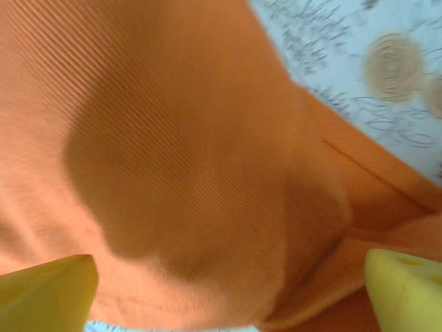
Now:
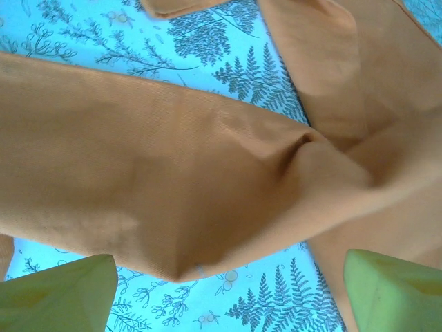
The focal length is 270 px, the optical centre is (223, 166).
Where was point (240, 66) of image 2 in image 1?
out of view
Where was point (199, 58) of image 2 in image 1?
out of view
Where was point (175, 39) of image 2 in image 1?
out of view
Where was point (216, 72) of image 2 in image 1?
out of view
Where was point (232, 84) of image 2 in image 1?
out of view
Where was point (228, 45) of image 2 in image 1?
out of view
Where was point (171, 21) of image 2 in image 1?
out of view
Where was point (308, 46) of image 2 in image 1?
out of view
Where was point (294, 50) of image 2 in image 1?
out of view
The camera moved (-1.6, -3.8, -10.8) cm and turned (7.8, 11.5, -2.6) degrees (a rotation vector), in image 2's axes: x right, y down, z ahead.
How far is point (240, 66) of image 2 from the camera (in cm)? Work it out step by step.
In image 1: out of view, so can't triangulate
Depth by eye ≈ 26.5 cm
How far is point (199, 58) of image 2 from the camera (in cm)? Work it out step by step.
In image 1: out of view, so can't triangulate
Depth by eye ≈ 25.0 cm
